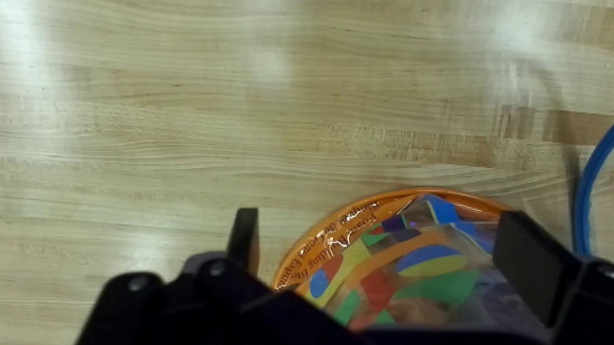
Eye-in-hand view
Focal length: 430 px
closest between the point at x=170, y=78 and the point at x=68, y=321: The point at x=170, y=78
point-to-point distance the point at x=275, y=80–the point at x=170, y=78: 0.08 meters
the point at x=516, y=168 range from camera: 0.36 meters
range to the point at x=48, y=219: 0.36 meters
